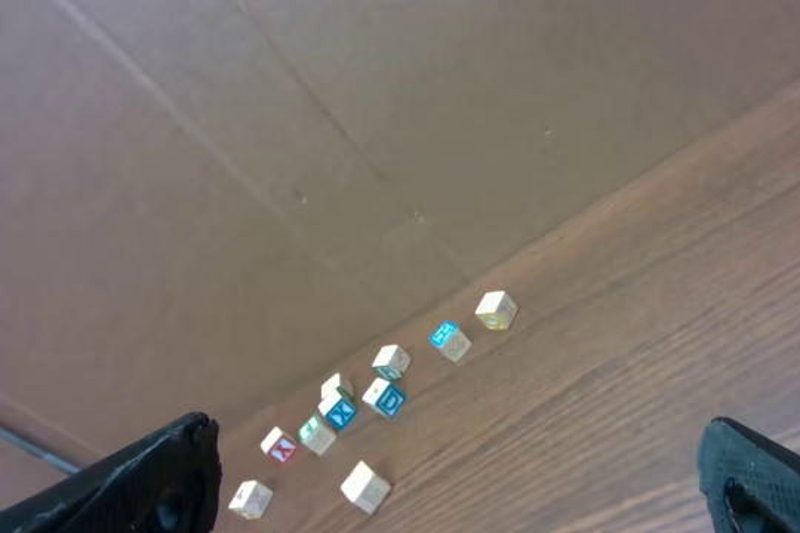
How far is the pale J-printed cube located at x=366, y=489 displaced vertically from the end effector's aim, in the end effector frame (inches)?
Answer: Down: 11.8 inches.
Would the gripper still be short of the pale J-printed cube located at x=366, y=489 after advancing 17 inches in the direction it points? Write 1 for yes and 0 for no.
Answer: 0
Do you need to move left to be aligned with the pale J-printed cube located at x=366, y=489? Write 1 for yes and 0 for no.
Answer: 1
